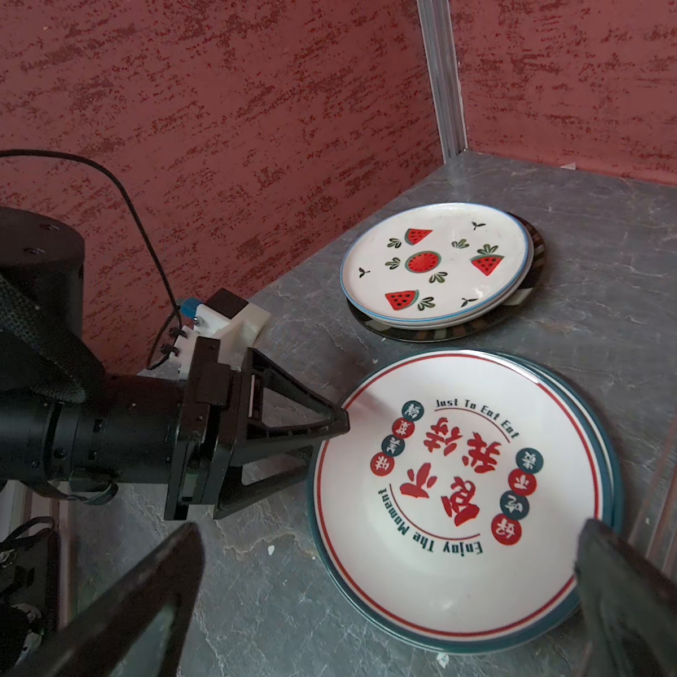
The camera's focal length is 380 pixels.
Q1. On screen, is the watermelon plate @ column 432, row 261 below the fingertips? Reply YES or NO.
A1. NO

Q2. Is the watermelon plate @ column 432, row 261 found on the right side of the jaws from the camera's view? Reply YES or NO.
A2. YES

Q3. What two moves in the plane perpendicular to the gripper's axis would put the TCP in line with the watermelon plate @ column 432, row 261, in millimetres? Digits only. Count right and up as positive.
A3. [60, -43]

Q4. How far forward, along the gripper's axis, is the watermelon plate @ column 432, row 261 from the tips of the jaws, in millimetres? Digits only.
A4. 360

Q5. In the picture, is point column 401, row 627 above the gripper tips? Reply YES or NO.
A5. NO

